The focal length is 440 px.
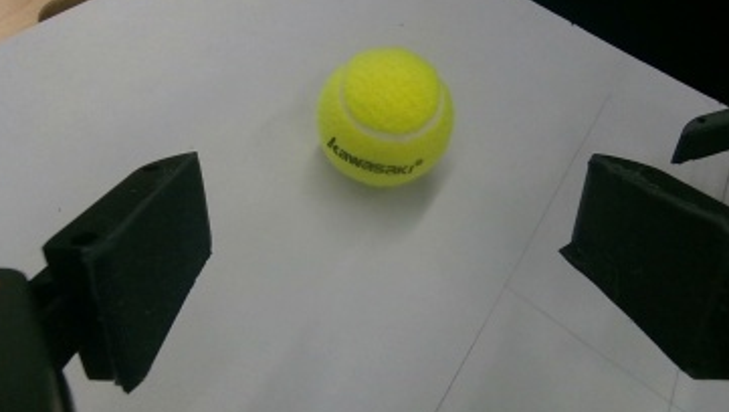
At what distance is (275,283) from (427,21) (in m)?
0.232

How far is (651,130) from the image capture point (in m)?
0.309

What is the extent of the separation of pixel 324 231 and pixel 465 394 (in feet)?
0.327

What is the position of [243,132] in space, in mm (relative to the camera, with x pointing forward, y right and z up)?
(242, -67, 40)

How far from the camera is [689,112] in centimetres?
32.8

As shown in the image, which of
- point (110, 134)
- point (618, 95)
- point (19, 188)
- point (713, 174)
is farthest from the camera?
point (618, 95)

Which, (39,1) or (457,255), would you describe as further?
(39,1)

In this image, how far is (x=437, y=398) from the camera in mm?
187

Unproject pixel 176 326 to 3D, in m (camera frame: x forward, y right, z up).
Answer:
(0.182, -0.079, -0.051)

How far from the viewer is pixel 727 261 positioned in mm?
65

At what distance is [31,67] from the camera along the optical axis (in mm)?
237

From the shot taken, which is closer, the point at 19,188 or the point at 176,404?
the point at 176,404

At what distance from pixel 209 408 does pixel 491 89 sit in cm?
25.3

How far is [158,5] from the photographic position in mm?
282

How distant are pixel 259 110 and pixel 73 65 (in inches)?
4.12

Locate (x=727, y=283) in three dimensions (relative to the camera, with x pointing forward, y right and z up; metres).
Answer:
(0.065, 0.055, -0.012)

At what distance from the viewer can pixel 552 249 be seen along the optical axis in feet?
0.789

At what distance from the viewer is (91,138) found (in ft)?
0.726

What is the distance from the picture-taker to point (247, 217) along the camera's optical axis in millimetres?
215

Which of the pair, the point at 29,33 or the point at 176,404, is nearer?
the point at 176,404

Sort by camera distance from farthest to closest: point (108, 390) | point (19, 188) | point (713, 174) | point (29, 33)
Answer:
point (713, 174) → point (29, 33) → point (19, 188) → point (108, 390)

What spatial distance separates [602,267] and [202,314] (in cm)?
15.7

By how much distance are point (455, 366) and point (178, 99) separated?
20.1cm
